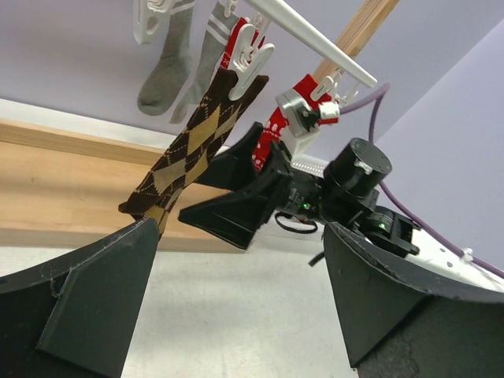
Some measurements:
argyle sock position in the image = (189, 150)
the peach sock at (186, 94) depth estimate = not in frame
